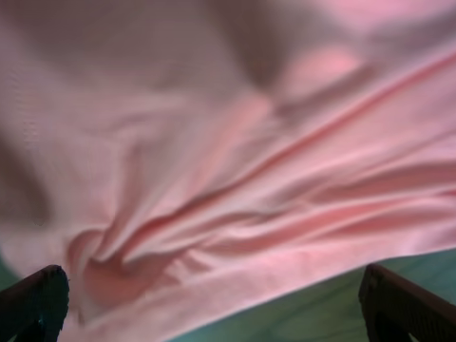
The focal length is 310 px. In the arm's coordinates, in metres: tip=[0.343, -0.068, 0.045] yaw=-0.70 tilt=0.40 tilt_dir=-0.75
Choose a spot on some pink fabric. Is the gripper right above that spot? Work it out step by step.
Pink fabric: pixel (228, 147)
Going straight down, the gripper lands at: (159, 193)
Offset right in the picture ≈ 0.033 m
Offset up in the picture ≈ 0.018 m
Picture right, in the arm's axes = (cos(yaw), sin(yaw)) = (cos(-0.70), sin(-0.70)) = (0.765, -0.644)
Picture up, in the arm's axes = (-sin(yaw), cos(yaw)) = (0.644, 0.765)
Move = offset right * picture right + offset up * picture up = 0.033 * (0.765, -0.644) + 0.018 * (0.644, 0.765) = (0.037, -0.007) m
Goal = tip + move = (0.343, -0.068) + (0.037, -0.007) = (0.380, -0.075) m
Distance to move = sqrt(0.037^2 + (-0.007)^2) = 0.038 m
Lined up (within 0.02 m)? 0.038 >= 0.02, so no
